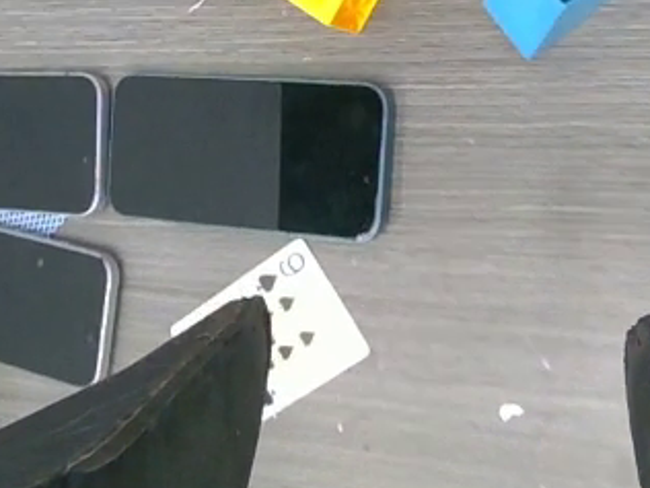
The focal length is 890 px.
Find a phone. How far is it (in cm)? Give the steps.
Position in the image: (239, 151)
Edge pixels: (247, 227), (253, 79)
Span in the image = sqrt((253 - 247)^2 + (227 - 79)^2) = 148 px
Real span: about 6.9 cm
Depth = focal length * real span / span in the image = 890 * 6.9 / 148 = 41.5 cm
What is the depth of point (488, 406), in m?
0.40
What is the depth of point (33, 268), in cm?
45.4
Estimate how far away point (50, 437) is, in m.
0.09
